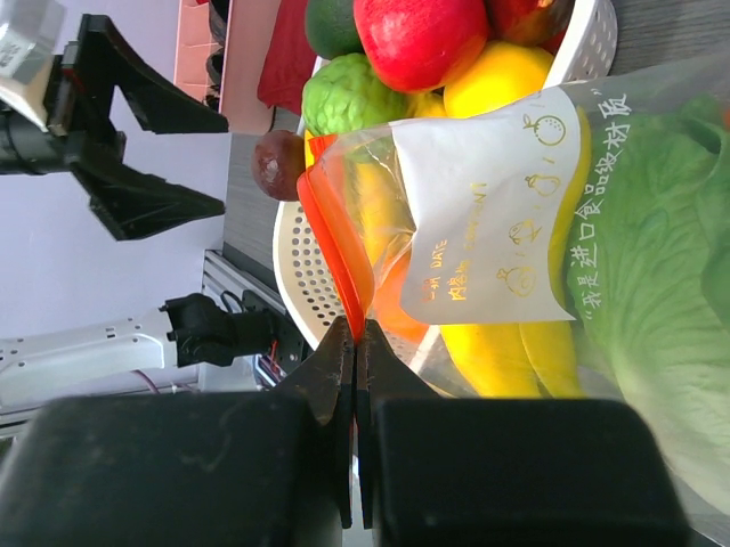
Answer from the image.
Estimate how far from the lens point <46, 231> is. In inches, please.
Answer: 28.3 inches
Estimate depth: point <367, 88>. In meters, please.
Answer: 0.301 meters
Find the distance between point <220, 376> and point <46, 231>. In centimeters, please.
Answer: 37.9 centimeters
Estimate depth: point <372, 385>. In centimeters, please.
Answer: 8.6 centimeters
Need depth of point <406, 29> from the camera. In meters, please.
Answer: 0.237 meters
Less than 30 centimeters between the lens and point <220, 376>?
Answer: No
